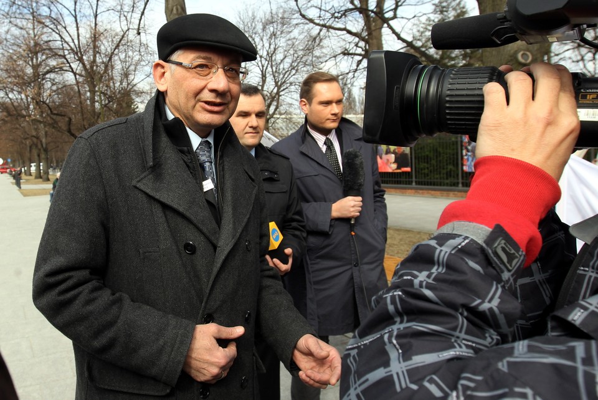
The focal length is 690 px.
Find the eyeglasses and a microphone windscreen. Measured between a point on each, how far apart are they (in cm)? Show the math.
Eyeglasses: at (213, 70), depth ~ 147.6 cm
Microphone windscreen: at (471, 33), depth ~ 103.9 cm
Offset in the image plane ~ 44.0 cm
Depth offset = 147.6 - 103.9 = 43.7 cm
Distance = sqrt(offset in the image plane**2 + depth offset**2) = sqrt(44.0**2 + 43.7**2) = 62.0 cm
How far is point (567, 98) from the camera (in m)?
0.878
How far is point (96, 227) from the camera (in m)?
1.289
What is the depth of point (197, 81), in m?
1.459
